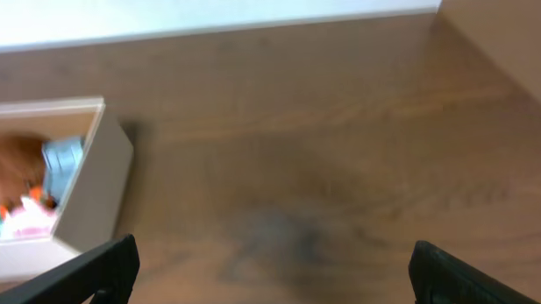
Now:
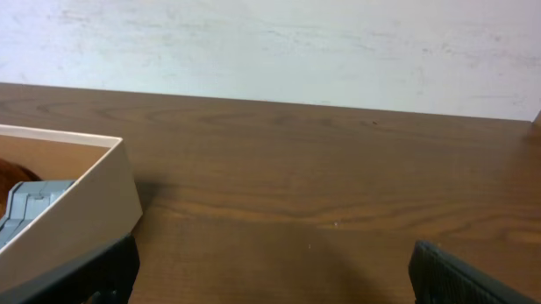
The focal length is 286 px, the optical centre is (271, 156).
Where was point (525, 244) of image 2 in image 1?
[400, 119]
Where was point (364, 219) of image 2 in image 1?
[294, 121]
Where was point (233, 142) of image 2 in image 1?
[187, 76]
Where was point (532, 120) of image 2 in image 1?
[436, 11]
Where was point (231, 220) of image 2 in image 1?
[199, 140]
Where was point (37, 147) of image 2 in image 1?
[41, 117]
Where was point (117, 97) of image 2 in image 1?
[68, 49]
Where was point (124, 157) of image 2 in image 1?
[110, 112]
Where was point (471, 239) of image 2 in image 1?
[366, 122]
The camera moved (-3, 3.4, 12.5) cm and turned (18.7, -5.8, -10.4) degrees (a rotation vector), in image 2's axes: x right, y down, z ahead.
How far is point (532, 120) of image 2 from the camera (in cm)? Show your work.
Match in image 1: (436, 11)
Lens distortion: small
Without the rotation = (436, 11) rotated by (-18.7, 5.8, 10.4) degrees = (475, 141)
Parallax in x = 475 − 532 = -57 px
Pixels from centre = 475 − 271 = 204 px
Depth = (focal length × move right − pixels from centre × move ahead) / parallax = (286 × (-3) − 204 × 12.5) / (-57) = (-858 − 2550) / (-57) = -3408 / (-57) = 59.8 cm
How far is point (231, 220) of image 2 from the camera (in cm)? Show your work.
Match in image 1: (199, 140)
Lens distortion: small
Without the rotation = (199, 140) rotated by (-18.7, 5.8, 10.4) degrees = (223, 224)
Parallax in x = 223 − 231 = -8 px, too small to triangulate
Estimated depth ≈ 32.9 cm
